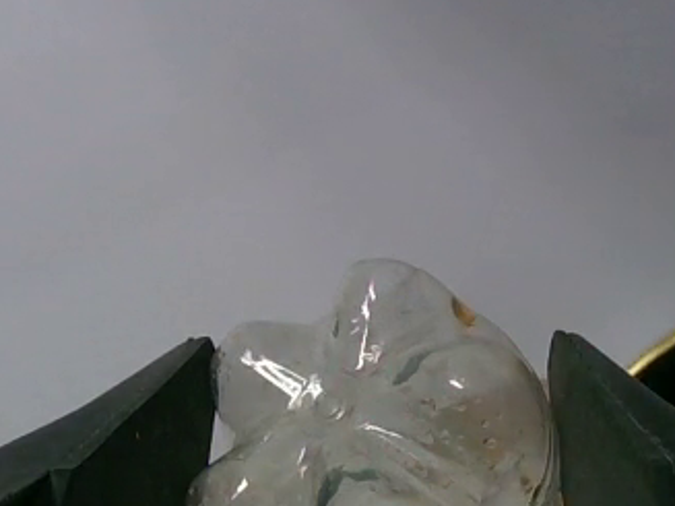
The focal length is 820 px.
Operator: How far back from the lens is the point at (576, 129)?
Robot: 604 millimetres
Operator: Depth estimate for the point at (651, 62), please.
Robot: 612 millimetres
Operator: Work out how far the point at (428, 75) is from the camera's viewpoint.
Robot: 572 millimetres
